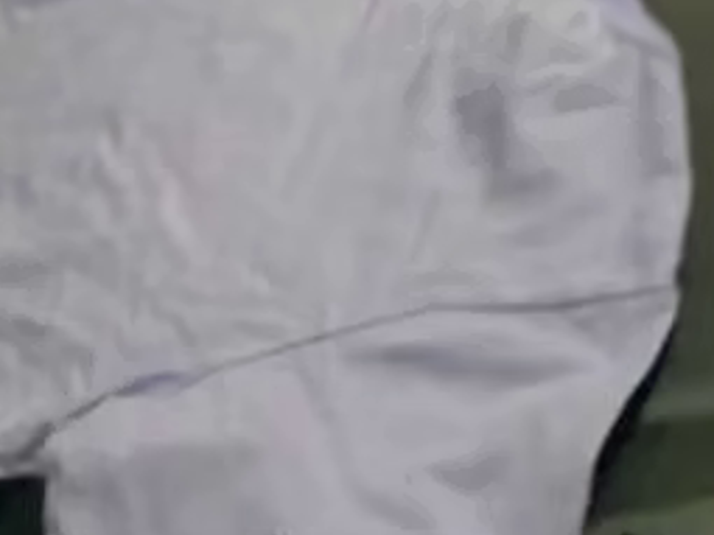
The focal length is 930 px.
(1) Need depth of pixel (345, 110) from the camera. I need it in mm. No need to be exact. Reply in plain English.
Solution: Looks like 426 millimetres.
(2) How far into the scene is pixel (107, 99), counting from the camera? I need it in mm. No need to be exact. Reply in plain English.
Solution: Maybe 495 millimetres.
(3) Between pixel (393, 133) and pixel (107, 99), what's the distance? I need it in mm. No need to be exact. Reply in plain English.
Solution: About 173 millimetres apart.
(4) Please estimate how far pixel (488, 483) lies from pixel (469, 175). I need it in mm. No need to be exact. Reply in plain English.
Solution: ~142 millimetres
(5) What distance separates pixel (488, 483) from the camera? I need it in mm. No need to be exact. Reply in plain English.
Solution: Maybe 266 millimetres.
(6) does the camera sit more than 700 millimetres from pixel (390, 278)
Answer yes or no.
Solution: no
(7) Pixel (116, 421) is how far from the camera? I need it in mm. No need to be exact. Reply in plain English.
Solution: Pixel (116, 421) sits about 321 millimetres away.
